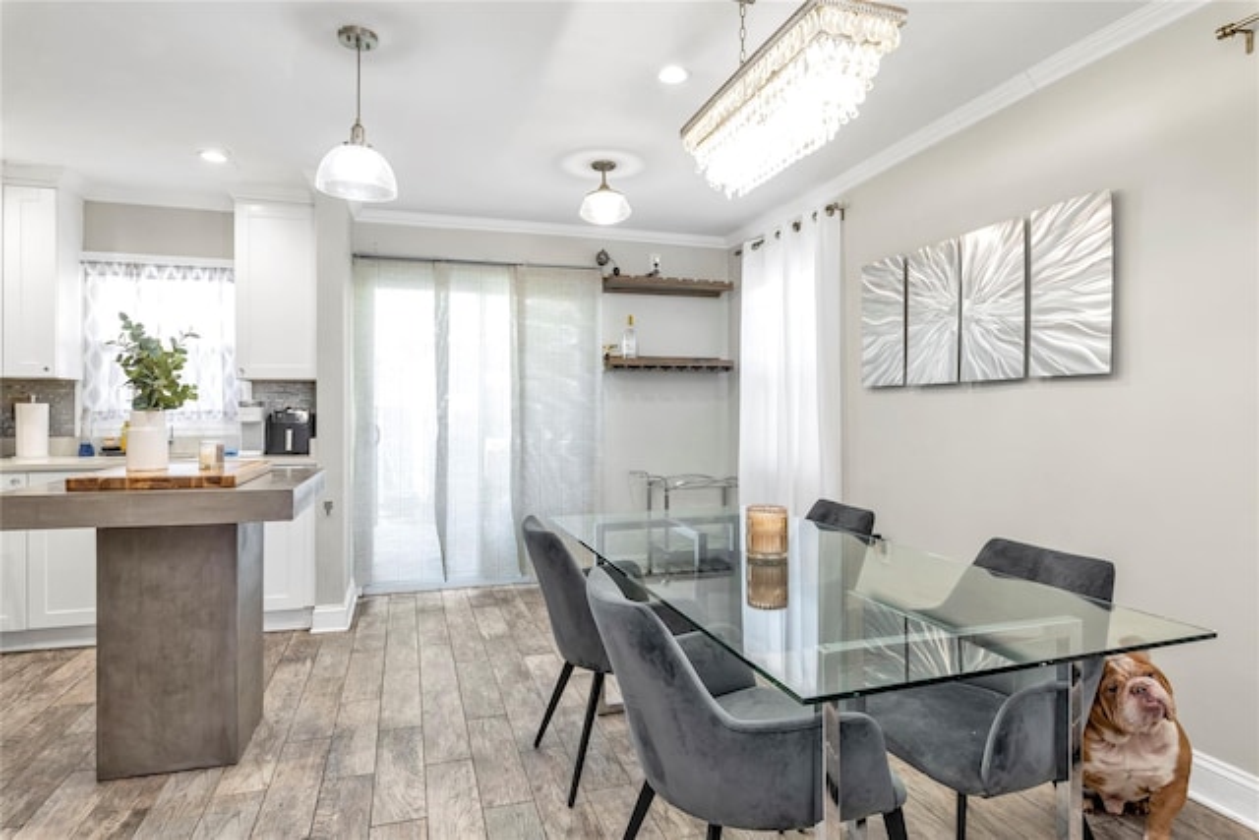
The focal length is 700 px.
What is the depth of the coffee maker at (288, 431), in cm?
407.4
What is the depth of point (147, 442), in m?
2.385
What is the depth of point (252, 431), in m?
4.094
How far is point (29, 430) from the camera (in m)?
3.832
